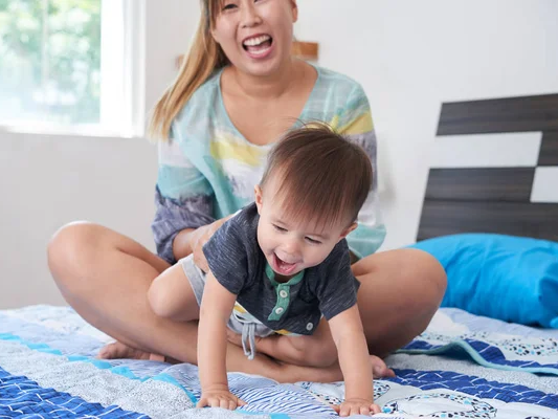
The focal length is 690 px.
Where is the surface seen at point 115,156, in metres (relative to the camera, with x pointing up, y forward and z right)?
(0.23, 2.97, -0.70)

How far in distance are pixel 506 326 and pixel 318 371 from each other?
0.71 meters

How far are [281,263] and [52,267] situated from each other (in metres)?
0.52

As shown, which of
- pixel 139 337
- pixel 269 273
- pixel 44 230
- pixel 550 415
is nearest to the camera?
pixel 550 415

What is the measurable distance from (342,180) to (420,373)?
0.43 meters

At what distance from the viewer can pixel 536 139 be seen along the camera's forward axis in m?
2.24

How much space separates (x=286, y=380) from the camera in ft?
3.86

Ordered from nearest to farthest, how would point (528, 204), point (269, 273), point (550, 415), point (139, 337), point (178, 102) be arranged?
point (550, 415), point (269, 273), point (139, 337), point (178, 102), point (528, 204)

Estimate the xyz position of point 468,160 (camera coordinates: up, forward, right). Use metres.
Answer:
(0.17, 2.44, 0.67)

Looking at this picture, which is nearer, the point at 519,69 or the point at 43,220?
the point at 519,69

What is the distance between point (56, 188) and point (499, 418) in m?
2.27

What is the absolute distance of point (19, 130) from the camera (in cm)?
277

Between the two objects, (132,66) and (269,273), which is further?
(132,66)

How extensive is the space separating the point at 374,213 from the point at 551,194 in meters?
1.02

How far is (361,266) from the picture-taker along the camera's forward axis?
1.26 meters

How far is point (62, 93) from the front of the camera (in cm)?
302

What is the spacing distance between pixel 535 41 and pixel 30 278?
81.0 inches

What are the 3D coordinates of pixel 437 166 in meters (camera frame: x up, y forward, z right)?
(0.16, 2.55, 0.58)

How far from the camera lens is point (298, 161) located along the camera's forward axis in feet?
3.17

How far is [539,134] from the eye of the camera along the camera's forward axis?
223 centimetres

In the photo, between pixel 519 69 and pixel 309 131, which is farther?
pixel 519 69

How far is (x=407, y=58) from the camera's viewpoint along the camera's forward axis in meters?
2.72

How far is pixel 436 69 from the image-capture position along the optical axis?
2609mm
